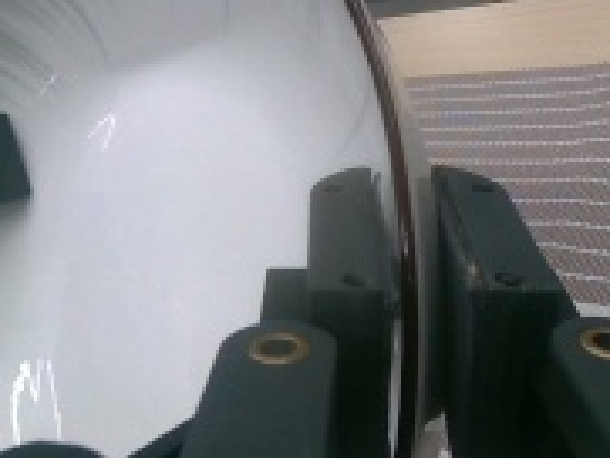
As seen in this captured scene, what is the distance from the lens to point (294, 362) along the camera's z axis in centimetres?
6.6

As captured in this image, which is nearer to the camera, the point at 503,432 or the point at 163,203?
the point at 503,432

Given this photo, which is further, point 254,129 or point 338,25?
point 254,129

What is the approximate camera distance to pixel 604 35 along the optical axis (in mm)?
380

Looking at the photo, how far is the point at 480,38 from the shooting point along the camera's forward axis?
43.5cm

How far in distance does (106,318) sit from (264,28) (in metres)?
0.09

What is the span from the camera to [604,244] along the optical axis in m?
0.28

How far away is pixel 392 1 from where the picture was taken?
2.06 m

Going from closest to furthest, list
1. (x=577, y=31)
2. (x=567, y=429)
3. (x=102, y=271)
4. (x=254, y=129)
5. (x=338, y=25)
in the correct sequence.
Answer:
(x=567, y=429) → (x=338, y=25) → (x=254, y=129) → (x=102, y=271) → (x=577, y=31)

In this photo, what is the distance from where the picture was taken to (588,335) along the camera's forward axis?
2.75 inches

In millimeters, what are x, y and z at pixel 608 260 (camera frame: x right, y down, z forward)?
(114, 12, 273)

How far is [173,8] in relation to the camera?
6.57 inches

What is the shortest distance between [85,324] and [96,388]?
0.02m

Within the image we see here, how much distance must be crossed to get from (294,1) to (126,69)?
0.218 feet

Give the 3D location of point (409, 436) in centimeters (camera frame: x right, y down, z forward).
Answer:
(1.1, 2.1, 7.5)

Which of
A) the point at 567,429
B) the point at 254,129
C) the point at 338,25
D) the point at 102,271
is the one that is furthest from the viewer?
the point at 102,271

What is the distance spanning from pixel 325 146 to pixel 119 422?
0.304ft

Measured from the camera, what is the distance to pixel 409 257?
81 millimetres

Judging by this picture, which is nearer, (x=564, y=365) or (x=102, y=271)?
(x=564, y=365)

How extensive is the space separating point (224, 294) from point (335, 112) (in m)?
0.06

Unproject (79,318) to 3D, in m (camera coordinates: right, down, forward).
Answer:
(-0.058, 0.023, 0.192)

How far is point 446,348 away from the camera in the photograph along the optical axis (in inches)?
3.16
